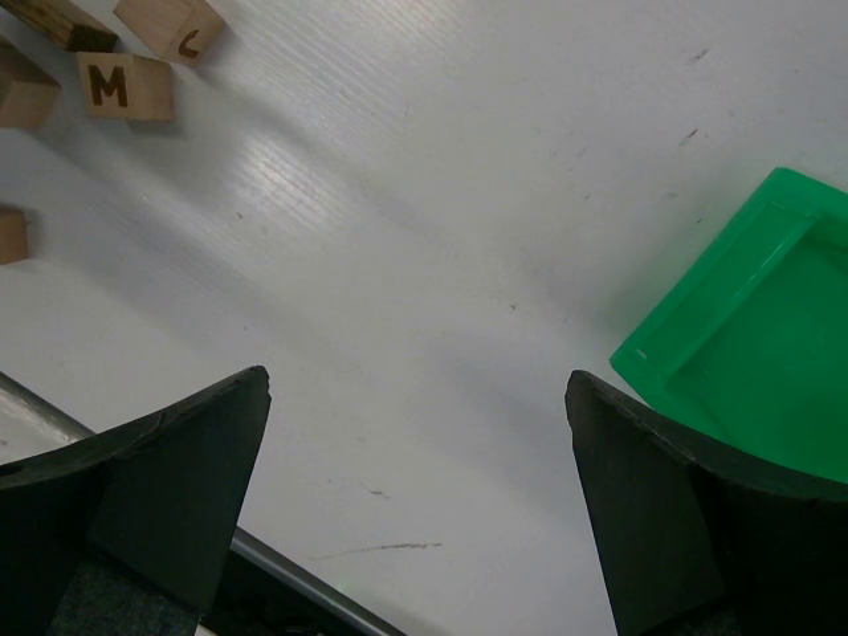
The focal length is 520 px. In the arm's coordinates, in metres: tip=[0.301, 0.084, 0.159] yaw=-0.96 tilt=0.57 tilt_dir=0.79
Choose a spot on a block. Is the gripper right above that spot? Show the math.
Block: pixel (125, 85)
Spot straight below the gripper: (458, 267)
Gap right in the picture ≈ -0.161 m
Gap up in the picture ≈ 0.093 m
Picture right, in the arm's axes = (cos(yaw), sin(yaw)) = (cos(-0.96), sin(-0.96)) = (0.574, -0.819)
Picture up, in the arm's axes = (-sin(yaw), cos(yaw)) = (0.819, 0.574)
Move = gap right × picture right + gap up × picture up = -0.161 × (0.574, -0.819) + 0.093 × (0.819, 0.574) = (-0.016, 0.185) m
Goal = tip + move = (0.301, 0.084) + (-0.016, 0.185) = (0.285, 0.269) m
Length of the move = √((-0.016)² + 0.185²) = 0.186 m
Lined up (within 0.02 m)? 0.186 ≥ 0.02, so no
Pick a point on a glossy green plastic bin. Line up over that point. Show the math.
Glossy green plastic bin: pixel (740, 354)
Spot straight below the gripper: (458, 267)
Gap right in the picture ≈ 0.157 m
Gap up in the picture ≈ -0.045 m
Picture right, in the arm's axes = (cos(yaw), sin(yaw)) = (cos(-0.96), sin(-0.96)) = (0.574, -0.819)
Picture up, in the arm's axes = (-sin(yaw), cos(yaw)) = (0.819, 0.574)
Move = gap right × picture right + gap up × picture up = 0.157 × (0.574, -0.819) + (-0.045) × (0.819, 0.574) = (0.053, -0.154) m
Goal = tip + move = (0.301, 0.084) + (0.053, -0.154) = (0.354, -0.070) m
Length of the move = √(0.053² + (-0.154)²) = 0.163 m
Lined up already (within 0.02 m)? 0.163 ≥ 0.02, so no
